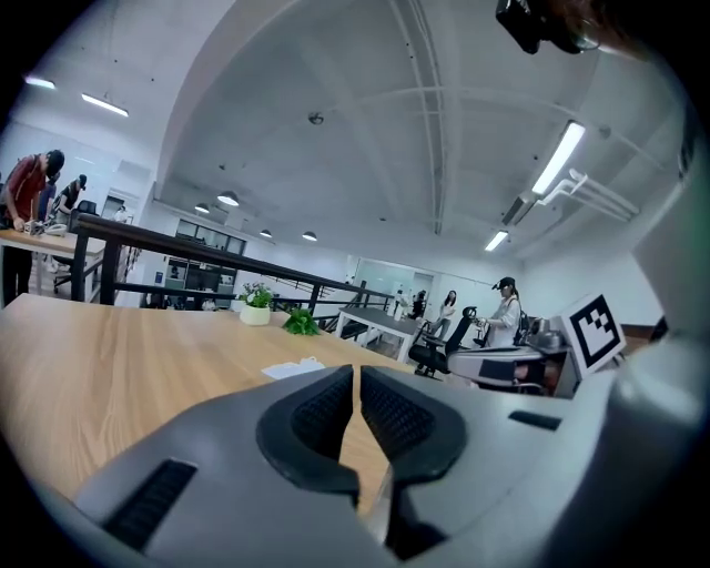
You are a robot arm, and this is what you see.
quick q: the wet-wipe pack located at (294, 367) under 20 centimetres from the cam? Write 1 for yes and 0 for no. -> 0
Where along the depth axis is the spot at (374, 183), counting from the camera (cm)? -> Its depth is about 357.9 centimetres.
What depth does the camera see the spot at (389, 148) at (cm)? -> It's 249.9 centimetres away.
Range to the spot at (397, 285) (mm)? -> About 5611 millimetres from the camera.
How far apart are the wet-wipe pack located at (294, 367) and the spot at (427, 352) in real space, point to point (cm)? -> My estimate is 228.4 centimetres.
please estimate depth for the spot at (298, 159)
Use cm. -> Maybe 313.3 centimetres.
